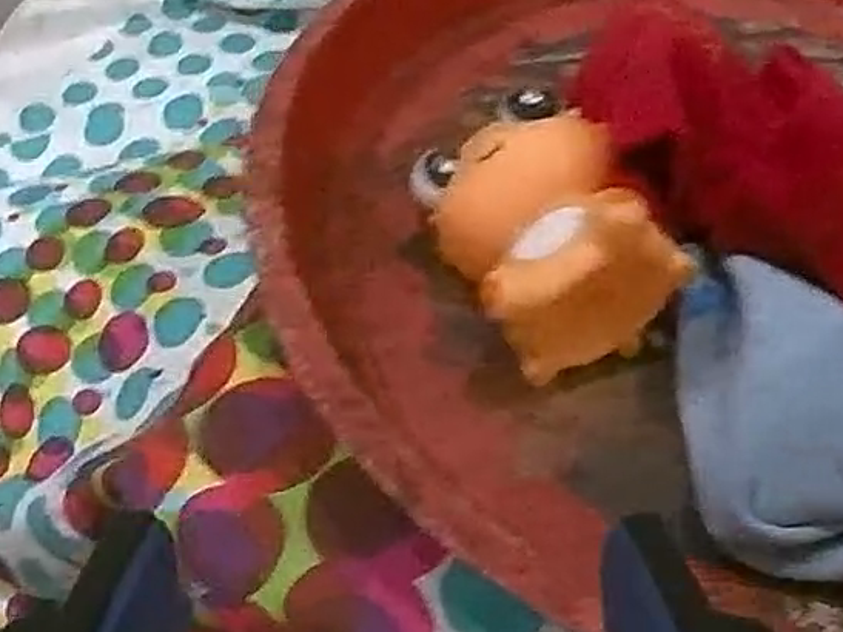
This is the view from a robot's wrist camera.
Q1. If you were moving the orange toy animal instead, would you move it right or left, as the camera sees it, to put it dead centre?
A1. left

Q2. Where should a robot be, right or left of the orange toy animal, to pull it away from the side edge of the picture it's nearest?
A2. left

